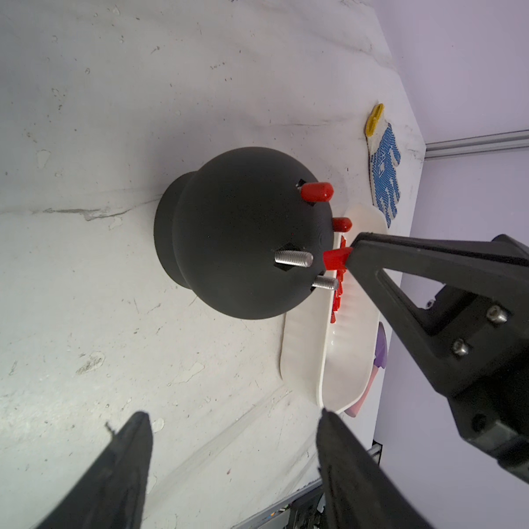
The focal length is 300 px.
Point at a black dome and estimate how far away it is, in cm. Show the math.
Pixel: (225, 237)
Opposite edges: (201, 300), (299, 161)
Size in the image = sqrt((299 - 201)**2 + (300 - 161)**2) = 170 px
Real size ~ 10.5 cm
Depth = focal length * real size / size in the image = 300 * 10.5 / 170 = 18.5 cm
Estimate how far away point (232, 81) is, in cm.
27.8
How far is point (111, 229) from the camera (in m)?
0.211
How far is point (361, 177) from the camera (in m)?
0.503
